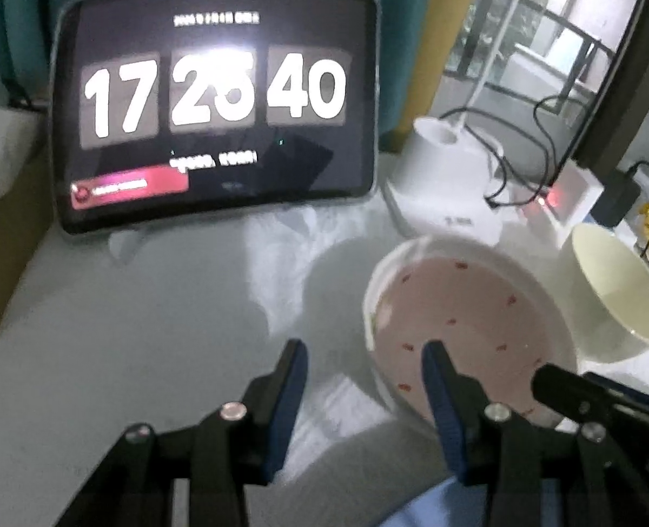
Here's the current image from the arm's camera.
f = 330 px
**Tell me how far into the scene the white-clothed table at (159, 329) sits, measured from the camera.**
~17.4 centimetres.

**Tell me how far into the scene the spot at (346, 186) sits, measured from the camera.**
~24.9 centimetres.

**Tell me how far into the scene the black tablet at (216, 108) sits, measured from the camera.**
~19.7 centimetres.

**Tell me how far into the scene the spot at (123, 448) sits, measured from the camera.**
~6.3 centimetres.

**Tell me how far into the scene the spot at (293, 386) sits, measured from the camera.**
~9.9 centimetres.

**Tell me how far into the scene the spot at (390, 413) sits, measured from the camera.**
~16.3 centimetres.

